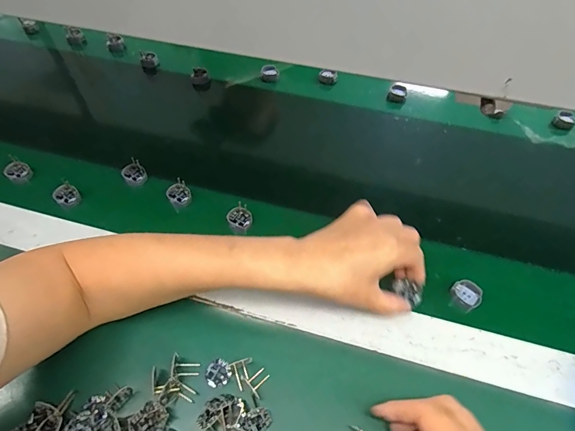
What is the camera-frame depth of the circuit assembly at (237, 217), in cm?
45.3
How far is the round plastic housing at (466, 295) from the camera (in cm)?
40.2
